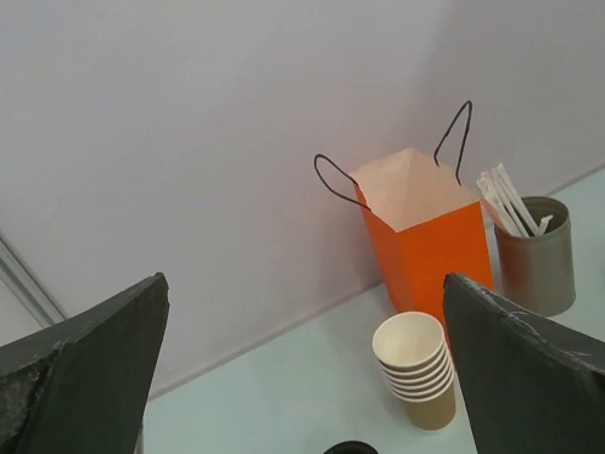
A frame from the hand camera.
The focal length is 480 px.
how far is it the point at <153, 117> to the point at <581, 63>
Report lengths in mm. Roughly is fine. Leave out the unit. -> 788
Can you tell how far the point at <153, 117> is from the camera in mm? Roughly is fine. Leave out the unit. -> 705
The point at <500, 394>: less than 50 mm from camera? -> no
